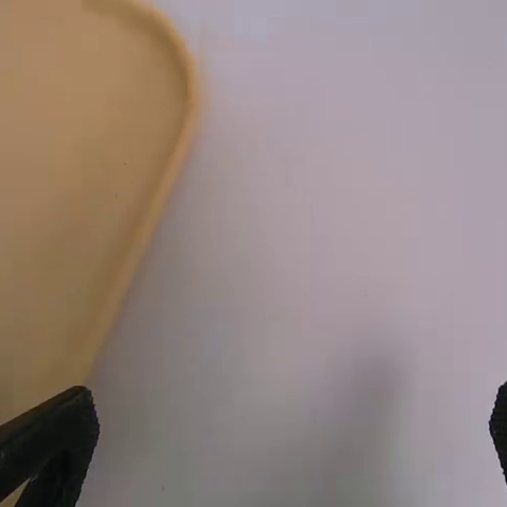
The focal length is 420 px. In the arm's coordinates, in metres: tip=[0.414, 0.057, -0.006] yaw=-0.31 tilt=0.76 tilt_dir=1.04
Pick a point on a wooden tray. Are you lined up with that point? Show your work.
Wooden tray: pixel (42, 212)
Going straight down, the gripper lands at: (277, 401)
Error right in the image ≈ -0.068 m
Error up in the image ≈ 0.051 m
Image right, in the arm's axes = (cos(yaw), sin(yaw)) = (cos(-0.31), sin(-0.31)) = (0.952, -0.305)
Image up, in the arm's axes = (-sin(yaw), cos(yaw)) = (0.305, 0.952)
Move = error right × image right + error up × image up = -0.068 × (0.952, -0.305) + 0.051 × (0.305, 0.952) = (-0.049, 0.069) m
Goal = tip + move = (0.414, 0.057) + (-0.049, 0.069) = (0.365, 0.126) m
Distance to move = √((-0.049)² + 0.069²) = 0.085 m
Lined up (within 0.02 m)? 0.085 ≥ 0.02, so no
